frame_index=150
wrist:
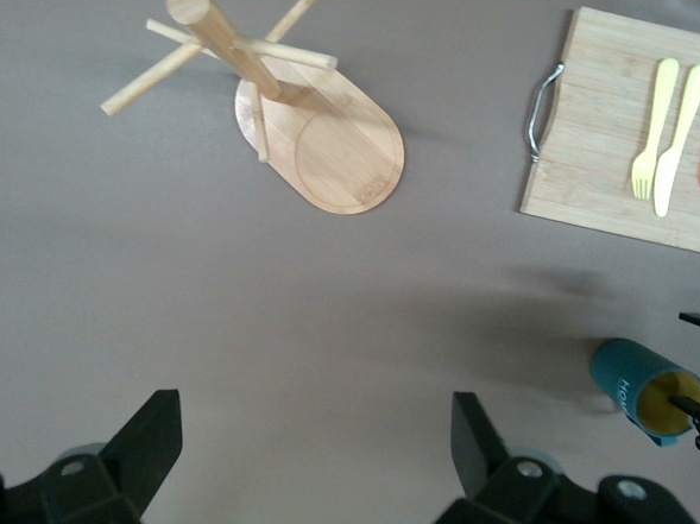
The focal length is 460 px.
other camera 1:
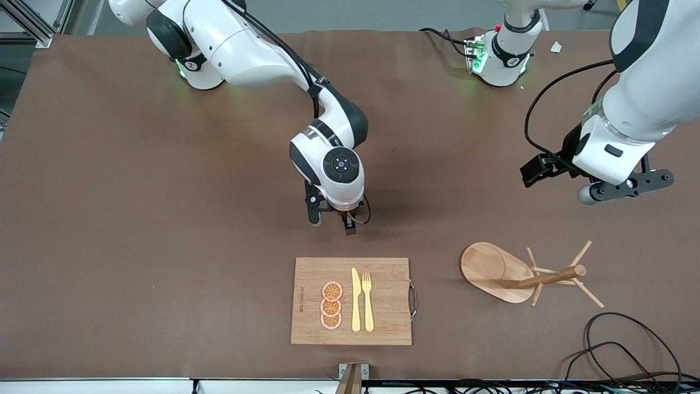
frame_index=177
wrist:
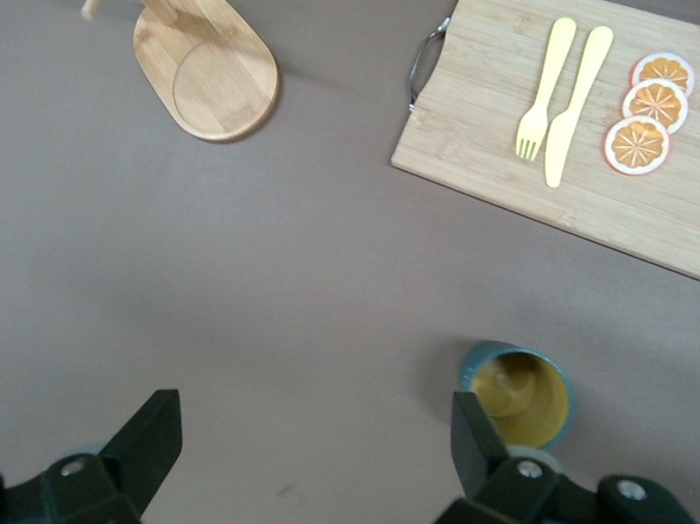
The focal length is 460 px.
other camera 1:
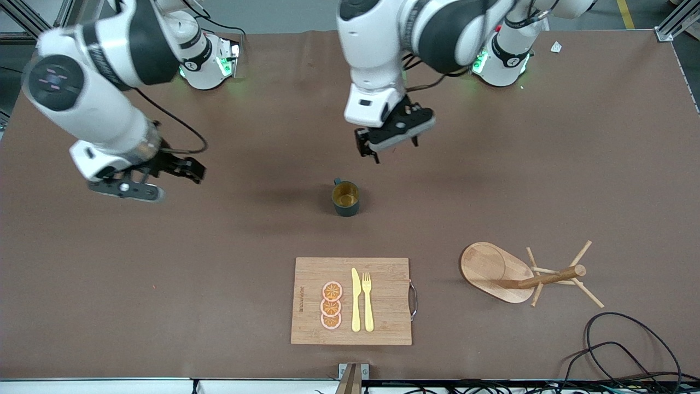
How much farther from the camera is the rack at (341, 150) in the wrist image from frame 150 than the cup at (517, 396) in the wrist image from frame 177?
11.1 cm
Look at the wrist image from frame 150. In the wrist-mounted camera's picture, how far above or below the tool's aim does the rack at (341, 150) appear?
13.9 cm up
